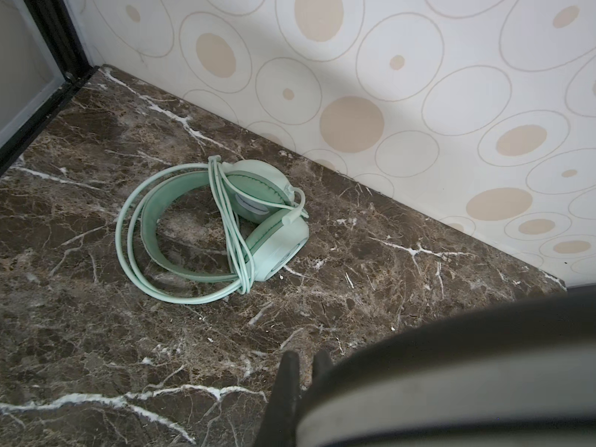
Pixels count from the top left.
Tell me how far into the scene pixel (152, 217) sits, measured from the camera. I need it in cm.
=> about 31.4 centimetres
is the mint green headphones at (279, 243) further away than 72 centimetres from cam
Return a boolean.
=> false
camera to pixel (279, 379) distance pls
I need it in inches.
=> about 3.1 inches
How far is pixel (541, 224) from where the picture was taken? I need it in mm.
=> about 497 millimetres
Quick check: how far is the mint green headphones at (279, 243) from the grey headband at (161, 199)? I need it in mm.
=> about 162 millimetres
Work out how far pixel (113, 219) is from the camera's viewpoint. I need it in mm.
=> about 330 millimetres
